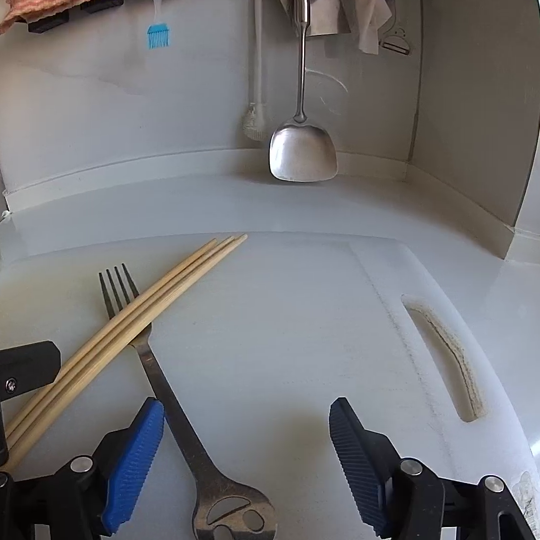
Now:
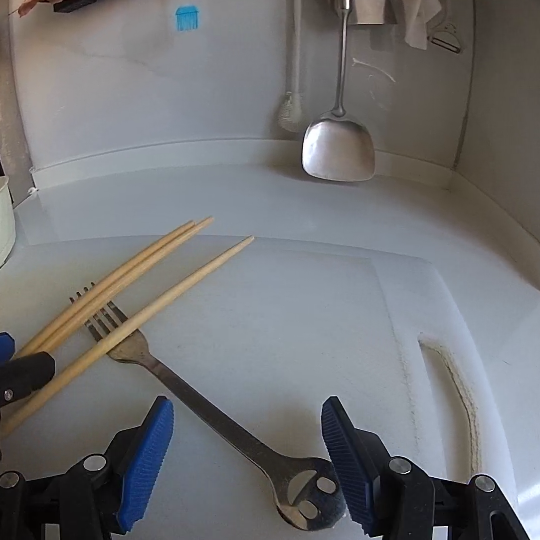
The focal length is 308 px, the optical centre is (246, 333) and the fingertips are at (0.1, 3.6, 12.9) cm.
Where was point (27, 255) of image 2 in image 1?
[17, 267]
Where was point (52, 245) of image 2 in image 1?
[42, 255]
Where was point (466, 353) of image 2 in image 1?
[446, 311]
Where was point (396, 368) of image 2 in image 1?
[387, 325]
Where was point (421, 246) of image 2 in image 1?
[388, 230]
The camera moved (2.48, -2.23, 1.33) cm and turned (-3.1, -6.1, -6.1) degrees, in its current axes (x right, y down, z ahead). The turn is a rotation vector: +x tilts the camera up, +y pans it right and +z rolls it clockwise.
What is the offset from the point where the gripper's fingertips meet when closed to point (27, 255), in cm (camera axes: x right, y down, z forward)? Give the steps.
Match in image 1: (17, 267)
Lens distortion: significant, but it mostly cancels in the depth
Without the rotation = (17, 267) rotated by (3.1, 6.1, 6.1) degrees = (70, 233)
Shift in x = 70 - 27 = 43 px
Pixels from centre = 70 - 246 = -176 px
Depth = (focal length × move right - pixels from centre × move ahead) / shift = (308 × 2.48 - (-176) × 1.33) / 43 = (763.84 - (-234.08)) / 43 = 997.92 / 43 = 23.2 cm
Right of the camera ≈ -20.9 cm
Down from the camera ≈ -7.5 cm
Offset = (right, down, depth) - fingertips = (-20.9, -7.5, 23.2) - (0.1, 3.6, 12.9) = (-21.0, -11.1, 10.3) cm
Is that point where the fingertips would close? no
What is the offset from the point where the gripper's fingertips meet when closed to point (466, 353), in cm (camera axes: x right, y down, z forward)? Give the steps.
Match in image 1: (446, 311)
Lens distortion: too large to triangulate
Estimated depth ≈ 15.0 cm
Right of the camera ≈ 13.2 cm
Down from the camera ≈ 1.2 cm
Offset = (right, down, depth) - fingertips = (13.2, 1.2, 15.0) - (0.1, 3.6, 12.9) = (13.1, -2.4, 2.1) cm
Is that point where the fingertips would close? no
